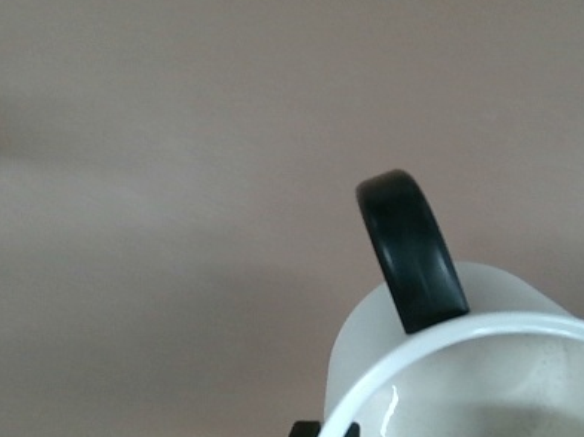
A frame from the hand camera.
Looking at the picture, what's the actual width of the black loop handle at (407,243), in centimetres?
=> 1.5 centimetres
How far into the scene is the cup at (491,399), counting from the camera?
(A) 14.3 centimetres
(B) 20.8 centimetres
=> B
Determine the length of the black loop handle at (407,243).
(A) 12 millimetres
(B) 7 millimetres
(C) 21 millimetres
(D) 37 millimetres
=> D
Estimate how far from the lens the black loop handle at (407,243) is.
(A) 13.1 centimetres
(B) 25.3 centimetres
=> A
